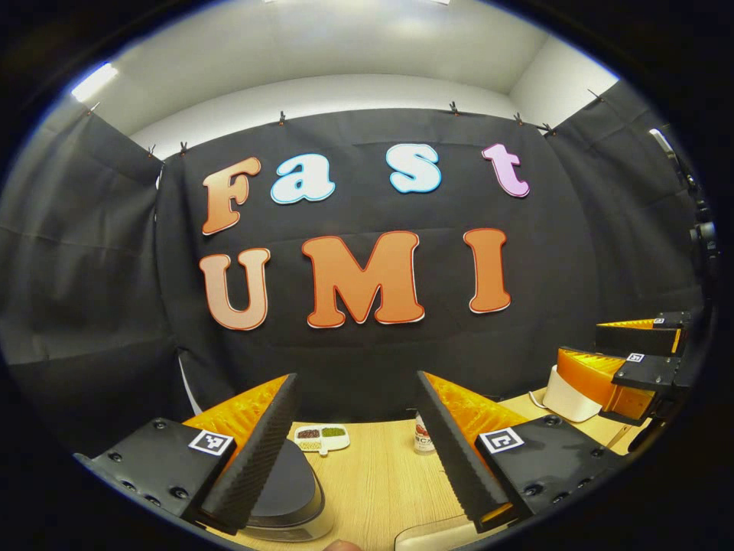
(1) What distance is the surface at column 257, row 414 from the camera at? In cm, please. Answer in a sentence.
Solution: The surface at column 257, row 414 is at a depth of 8.8 centimeters.
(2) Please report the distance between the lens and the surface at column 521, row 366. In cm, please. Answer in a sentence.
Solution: Measured from the camera, the surface at column 521, row 366 is 69.4 centimeters away.
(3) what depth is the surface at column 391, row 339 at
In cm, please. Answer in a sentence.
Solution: The camera is separated from the surface at column 391, row 339 by 73.1 centimeters.
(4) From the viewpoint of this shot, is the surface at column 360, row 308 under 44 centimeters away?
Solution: no
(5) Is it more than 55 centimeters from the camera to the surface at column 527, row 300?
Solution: yes
